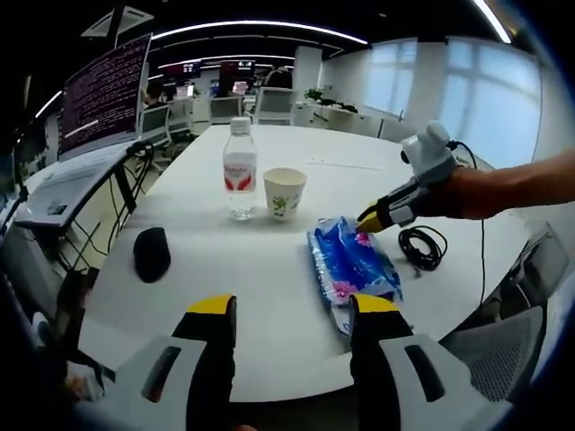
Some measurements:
Input: Which of the blue plastic packet at pixel (350, 264) or the black mouse would a right-to-left scan of the image pass over second?
Output: the black mouse
Input: A vertical line sweeps across the photo from right to left. Which does it reach last, the black mouse or the blue plastic packet at pixel (350, 264)?
Output: the black mouse
Input: In a top-to-bottom list of what's in the photo, would the black mouse be placed after the paper cup?
Output: yes
